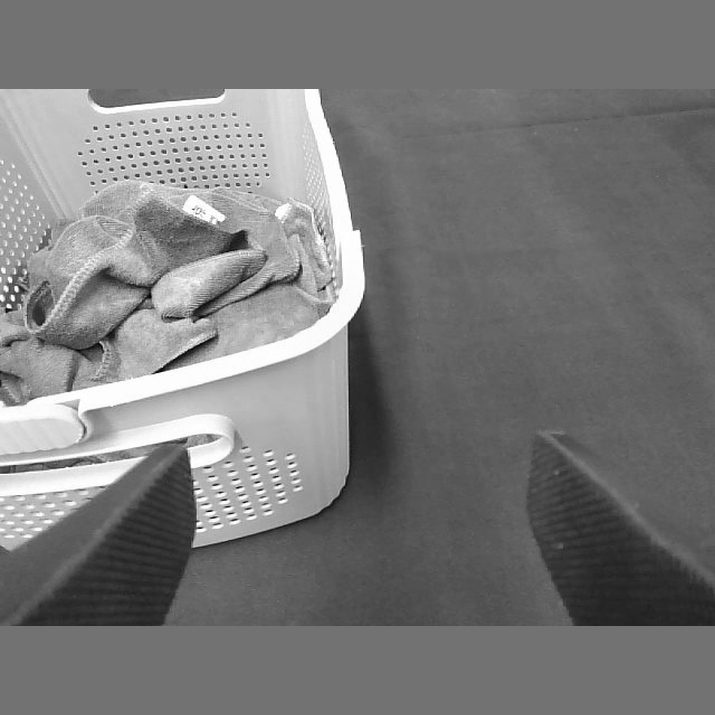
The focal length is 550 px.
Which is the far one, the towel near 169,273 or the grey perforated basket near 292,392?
the towel
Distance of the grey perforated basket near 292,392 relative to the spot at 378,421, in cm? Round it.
18 cm
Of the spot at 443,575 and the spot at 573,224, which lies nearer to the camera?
the spot at 443,575
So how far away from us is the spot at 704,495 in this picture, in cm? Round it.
37 cm
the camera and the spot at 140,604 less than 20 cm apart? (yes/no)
yes
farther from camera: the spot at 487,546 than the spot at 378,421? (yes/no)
no
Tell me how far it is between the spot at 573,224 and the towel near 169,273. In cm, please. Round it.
40 cm
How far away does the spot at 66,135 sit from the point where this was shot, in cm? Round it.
49 cm
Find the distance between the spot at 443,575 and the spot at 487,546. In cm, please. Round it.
3 cm
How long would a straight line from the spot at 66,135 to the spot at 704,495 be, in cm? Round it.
58 cm
